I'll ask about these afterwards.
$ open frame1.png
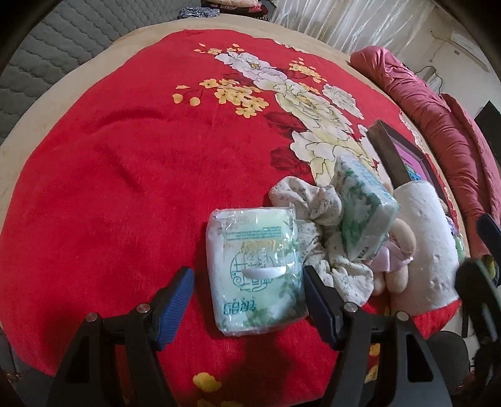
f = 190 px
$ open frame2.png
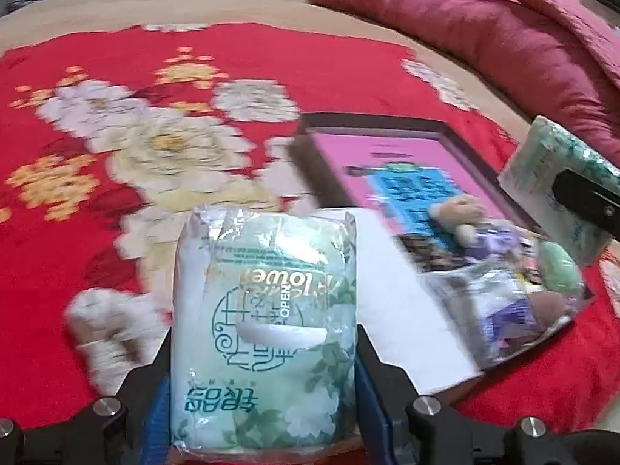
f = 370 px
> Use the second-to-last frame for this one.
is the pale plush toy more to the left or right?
right
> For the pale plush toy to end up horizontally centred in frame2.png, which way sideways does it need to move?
right
